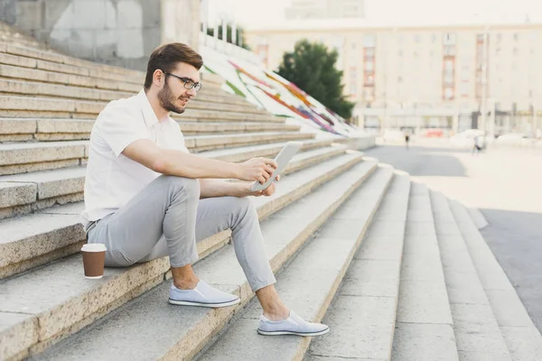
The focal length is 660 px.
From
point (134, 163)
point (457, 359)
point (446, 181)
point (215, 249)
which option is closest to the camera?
point (134, 163)

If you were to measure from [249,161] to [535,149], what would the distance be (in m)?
43.1

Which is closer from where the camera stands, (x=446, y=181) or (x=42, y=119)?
(x=42, y=119)

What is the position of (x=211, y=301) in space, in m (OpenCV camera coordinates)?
(-0.28, 0.58, 3.19)

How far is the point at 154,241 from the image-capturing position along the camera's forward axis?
2.99 meters

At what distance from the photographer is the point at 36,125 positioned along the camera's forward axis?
5.09 m

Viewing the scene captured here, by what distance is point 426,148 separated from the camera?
136 feet

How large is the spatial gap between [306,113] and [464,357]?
20.9m

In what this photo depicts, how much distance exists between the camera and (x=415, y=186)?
14.1 meters

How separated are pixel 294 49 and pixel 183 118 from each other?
34.1 m

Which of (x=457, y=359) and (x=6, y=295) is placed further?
(x=457, y=359)

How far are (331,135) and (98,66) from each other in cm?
1319

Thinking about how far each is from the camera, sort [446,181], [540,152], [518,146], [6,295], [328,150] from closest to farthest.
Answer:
1. [6,295]
2. [328,150]
3. [446,181]
4. [540,152]
5. [518,146]

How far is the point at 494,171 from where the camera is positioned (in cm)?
2178

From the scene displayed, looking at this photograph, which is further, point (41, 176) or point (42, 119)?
point (42, 119)

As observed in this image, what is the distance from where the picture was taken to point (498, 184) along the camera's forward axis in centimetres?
1705

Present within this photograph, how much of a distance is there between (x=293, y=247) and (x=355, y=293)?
656mm

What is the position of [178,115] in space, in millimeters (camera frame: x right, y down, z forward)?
(-1276, -890, 9125)

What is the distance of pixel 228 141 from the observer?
8.79 m

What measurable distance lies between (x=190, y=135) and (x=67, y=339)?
586cm

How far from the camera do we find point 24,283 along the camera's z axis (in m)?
2.82

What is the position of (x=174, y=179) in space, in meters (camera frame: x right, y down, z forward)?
(-0.42, -0.01, 2.91)

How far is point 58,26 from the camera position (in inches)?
480
